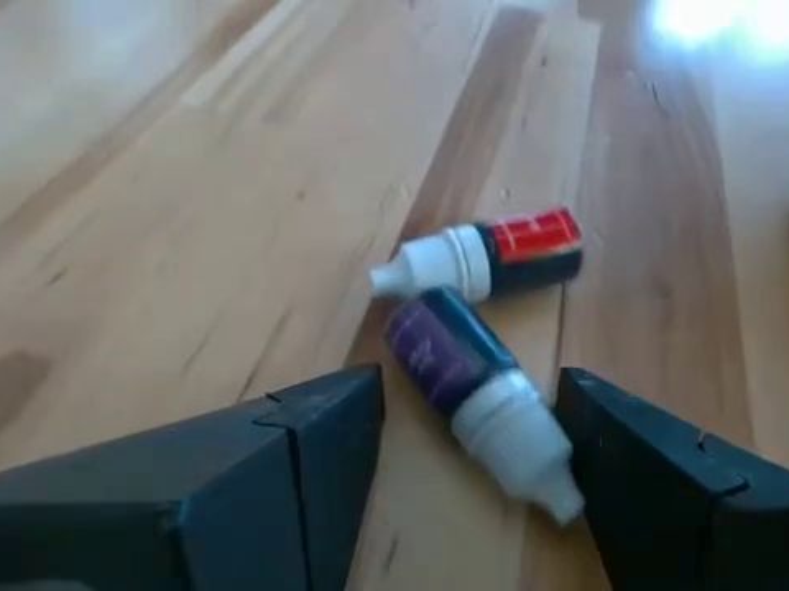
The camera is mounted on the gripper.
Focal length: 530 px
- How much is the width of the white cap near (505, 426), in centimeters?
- 1.4 cm or so.
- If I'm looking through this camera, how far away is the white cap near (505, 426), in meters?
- I'd estimate 0.094 m.
